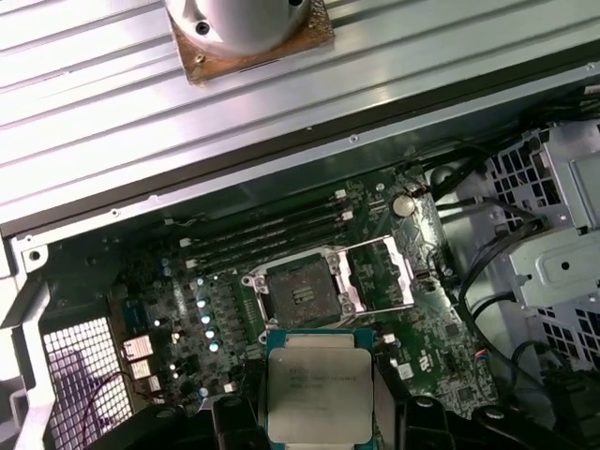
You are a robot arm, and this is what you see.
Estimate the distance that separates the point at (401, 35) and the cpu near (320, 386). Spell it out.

thirty-seven centimetres

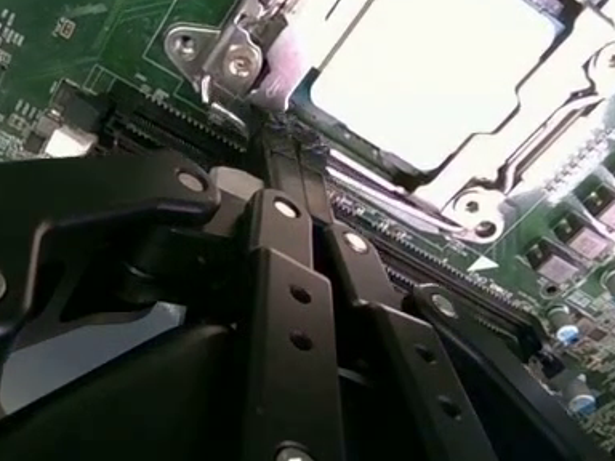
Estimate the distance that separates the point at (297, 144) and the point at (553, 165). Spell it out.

seven centimetres

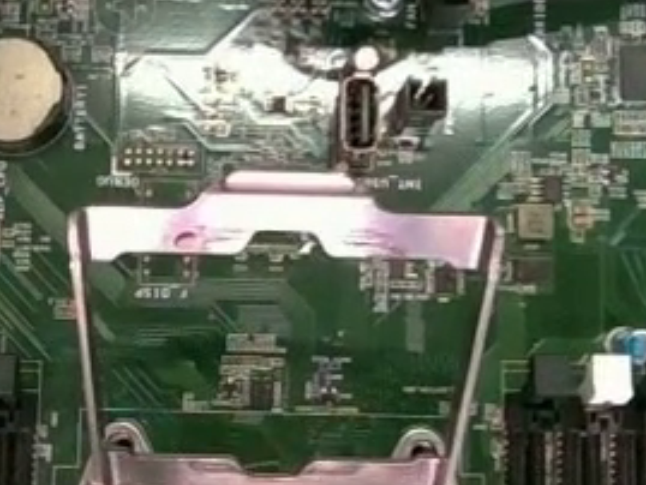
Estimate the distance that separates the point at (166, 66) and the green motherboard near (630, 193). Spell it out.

nine centimetres

